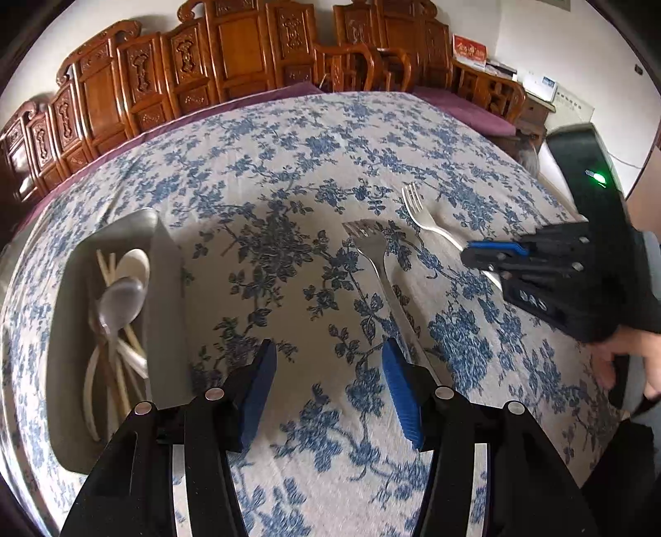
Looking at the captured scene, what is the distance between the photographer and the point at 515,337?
166 mm

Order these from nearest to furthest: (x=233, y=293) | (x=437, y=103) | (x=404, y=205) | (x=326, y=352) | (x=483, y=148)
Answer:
(x=326, y=352) < (x=233, y=293) < (x=404, y=205) < (x=483, y=148) < (x=437, y=103)

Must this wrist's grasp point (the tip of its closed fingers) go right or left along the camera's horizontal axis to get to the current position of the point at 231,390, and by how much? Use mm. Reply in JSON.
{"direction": "left", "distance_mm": 35}

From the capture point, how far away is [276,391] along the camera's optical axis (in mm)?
150

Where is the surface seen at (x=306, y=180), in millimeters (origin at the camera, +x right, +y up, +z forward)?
(-27, 114, 271)

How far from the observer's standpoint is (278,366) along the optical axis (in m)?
0.159

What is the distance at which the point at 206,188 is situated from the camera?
0.269 meters

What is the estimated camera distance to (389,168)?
0.951 ft

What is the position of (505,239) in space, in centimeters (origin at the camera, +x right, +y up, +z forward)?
(19.1, 4.6, 22.8)

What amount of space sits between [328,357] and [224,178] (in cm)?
25.0

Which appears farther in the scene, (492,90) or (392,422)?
(492,90)

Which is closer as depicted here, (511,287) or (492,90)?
(511,287)

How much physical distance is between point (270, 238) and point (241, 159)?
168 mm

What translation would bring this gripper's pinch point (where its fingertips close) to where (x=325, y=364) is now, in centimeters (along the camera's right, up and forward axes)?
(-0.3, -2.0, 3.0)

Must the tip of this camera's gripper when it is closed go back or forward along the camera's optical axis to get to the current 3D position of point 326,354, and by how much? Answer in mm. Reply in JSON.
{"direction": "forward", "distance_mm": 34}

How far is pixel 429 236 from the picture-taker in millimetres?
225

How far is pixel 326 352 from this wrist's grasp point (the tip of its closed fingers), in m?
0.037

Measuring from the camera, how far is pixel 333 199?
25.1cm

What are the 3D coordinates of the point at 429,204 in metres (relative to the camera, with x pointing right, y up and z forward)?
(0.108, 0.083, 0.252)

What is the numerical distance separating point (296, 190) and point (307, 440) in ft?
0.769

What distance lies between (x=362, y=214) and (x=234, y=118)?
0.385 m

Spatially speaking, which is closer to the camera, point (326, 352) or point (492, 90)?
point (326, 352)

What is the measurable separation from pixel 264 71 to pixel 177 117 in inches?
17.36

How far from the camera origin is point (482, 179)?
11.49 inches

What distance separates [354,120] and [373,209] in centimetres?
25.6

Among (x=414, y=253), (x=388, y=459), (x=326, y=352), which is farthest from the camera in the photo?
(x=414, y=253)

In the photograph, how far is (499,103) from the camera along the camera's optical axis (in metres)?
0.817
